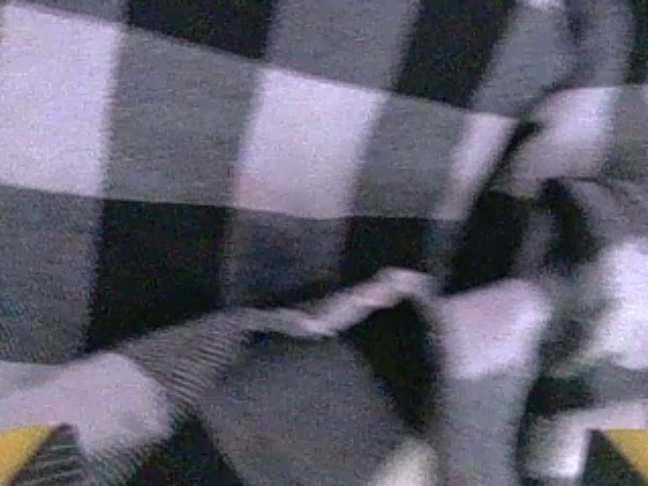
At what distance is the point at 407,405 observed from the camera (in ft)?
0.61

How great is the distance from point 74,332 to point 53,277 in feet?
0.04

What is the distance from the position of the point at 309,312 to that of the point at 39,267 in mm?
64

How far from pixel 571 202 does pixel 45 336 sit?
148mm

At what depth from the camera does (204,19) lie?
17.0 cm

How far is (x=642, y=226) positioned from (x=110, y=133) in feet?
0.52

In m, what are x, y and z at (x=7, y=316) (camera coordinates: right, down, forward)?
(-0.065, 0.015, 0.166)

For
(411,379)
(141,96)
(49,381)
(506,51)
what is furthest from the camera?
(506,51)

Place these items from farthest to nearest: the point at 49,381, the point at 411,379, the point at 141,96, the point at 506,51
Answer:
the point at 506,51
the point at 411,379
the point at 141,96
the point at 49,381

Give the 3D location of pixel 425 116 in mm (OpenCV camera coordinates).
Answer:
(29, -36, 224)

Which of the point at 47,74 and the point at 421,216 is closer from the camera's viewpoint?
the point at 47,74

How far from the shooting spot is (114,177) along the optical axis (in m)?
0.17

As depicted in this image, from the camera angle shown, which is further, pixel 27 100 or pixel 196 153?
pixel 196 153

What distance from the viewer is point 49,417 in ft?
0.47

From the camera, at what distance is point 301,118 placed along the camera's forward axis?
196mm

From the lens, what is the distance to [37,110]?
162 mm

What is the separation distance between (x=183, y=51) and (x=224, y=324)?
0.195 feet

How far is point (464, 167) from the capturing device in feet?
0.81

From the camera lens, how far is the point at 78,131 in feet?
0.55

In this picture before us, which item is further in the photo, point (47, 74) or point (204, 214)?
point (204, 214)

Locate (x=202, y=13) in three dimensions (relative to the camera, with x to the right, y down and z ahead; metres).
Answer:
(-0.026, -0.050, 0.169)

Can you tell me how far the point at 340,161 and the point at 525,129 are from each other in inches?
2.85

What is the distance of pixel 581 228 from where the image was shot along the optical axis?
22.9cm
